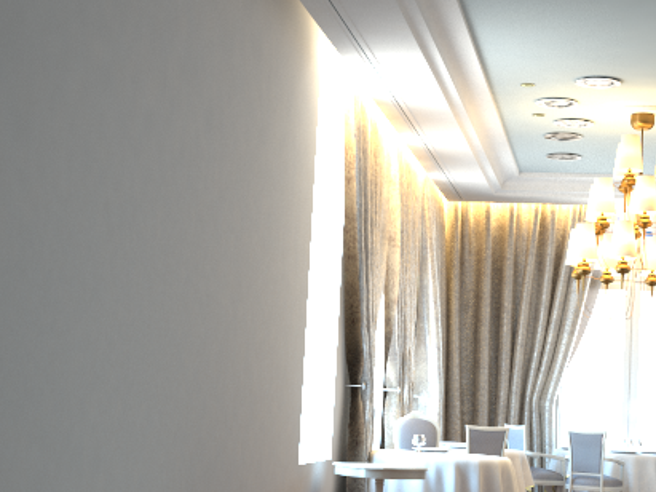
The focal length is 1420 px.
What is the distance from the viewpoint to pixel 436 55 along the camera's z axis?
1147 cm

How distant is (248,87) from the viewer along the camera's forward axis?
9449 millimetres

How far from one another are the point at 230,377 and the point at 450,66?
13.6 feet

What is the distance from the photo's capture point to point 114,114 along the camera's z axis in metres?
6.95

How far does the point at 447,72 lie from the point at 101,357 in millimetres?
5943

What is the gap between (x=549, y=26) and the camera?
11.2m

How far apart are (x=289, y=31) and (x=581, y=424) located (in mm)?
16195

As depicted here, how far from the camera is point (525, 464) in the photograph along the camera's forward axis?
15847 mm

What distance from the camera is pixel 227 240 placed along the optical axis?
9.06 meters

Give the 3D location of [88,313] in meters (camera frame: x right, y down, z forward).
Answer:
(-1.13, 0.32, 6.70)

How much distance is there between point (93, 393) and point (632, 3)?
5.56m

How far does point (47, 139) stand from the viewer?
6142mm

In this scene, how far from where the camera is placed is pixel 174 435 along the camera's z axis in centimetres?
809

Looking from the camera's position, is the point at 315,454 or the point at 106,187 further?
the point at 315,454

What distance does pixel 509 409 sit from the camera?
18.6 meters

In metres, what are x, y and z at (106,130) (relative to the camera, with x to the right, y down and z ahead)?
(-1.07, -0.56, 6.85)

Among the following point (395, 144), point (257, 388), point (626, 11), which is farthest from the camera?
point (395, 144)

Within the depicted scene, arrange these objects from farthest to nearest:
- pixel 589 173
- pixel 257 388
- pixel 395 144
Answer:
pixel 589 173
pixel 395 144
pixel 257 388

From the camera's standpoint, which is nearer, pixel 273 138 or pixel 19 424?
pixel 19 424

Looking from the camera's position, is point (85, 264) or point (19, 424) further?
point (85, 264)

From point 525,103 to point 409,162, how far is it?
2300 mm

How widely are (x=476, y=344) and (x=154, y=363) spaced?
11.6m

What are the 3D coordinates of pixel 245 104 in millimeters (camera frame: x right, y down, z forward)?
(-548, -935, 9383)
